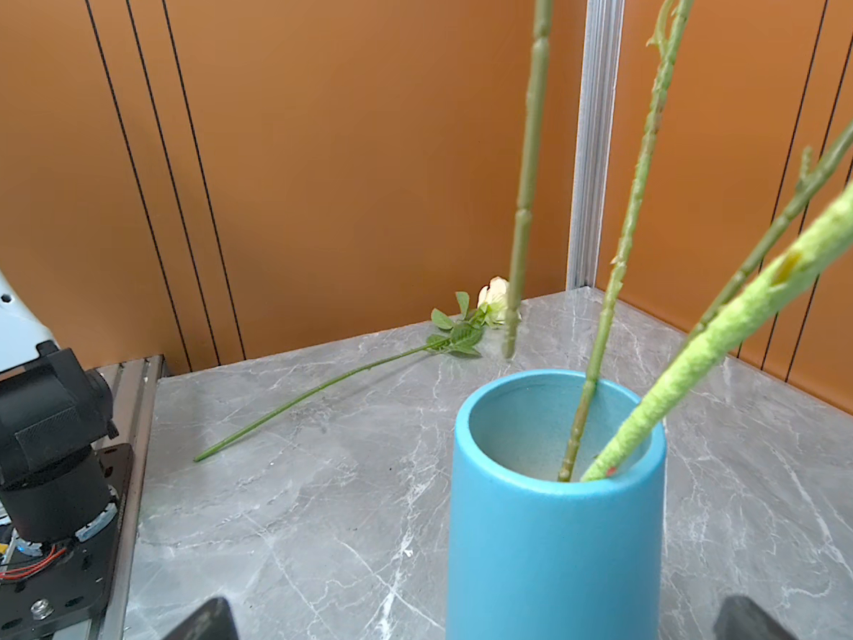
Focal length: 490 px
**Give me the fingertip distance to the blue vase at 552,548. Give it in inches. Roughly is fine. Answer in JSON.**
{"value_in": 2}

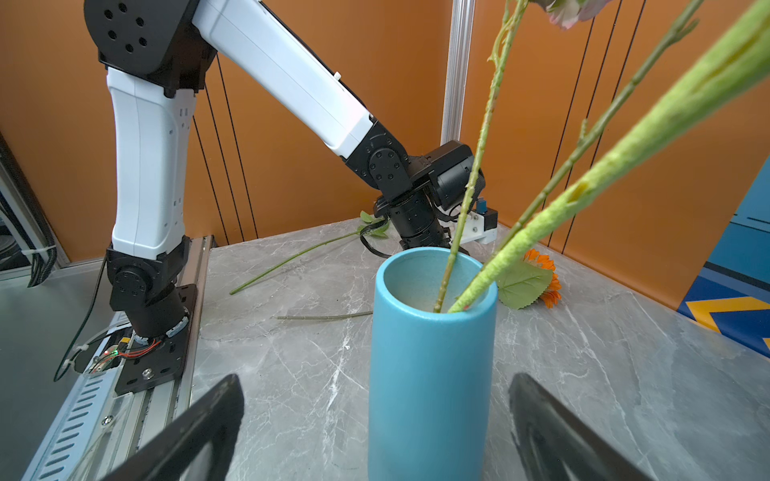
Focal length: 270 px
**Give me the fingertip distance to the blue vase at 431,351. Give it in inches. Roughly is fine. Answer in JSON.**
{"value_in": 2}

